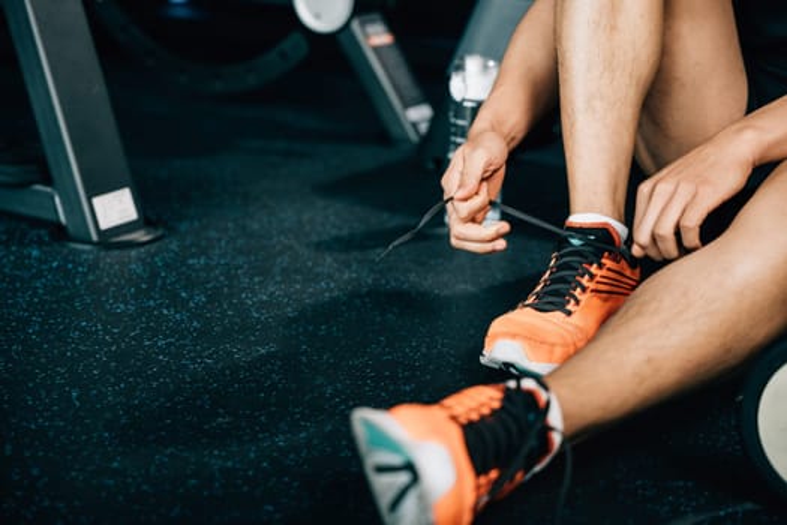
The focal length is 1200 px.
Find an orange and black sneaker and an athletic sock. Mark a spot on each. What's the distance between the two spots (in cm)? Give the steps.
Orange and black sneaker: pixel (565, 302), depth: about 138.9 cm
Athletic sock: pixel (600, 219), depth: about 143.0 cm
Offset in the image plane: about 10.7 cm
Depth offset = 143.0 - 138.9 = 4.1 cm
Straight-line distance = sqrt(offset in the image plane^2 + depth offset^2) = sqrt(10.7^2 + 4.1^2) = 11.5 cm
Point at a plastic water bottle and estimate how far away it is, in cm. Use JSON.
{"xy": [468, 101], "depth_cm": 186.8}
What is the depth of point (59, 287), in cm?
173.1
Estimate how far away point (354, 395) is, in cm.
142.4
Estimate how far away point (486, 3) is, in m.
2.053
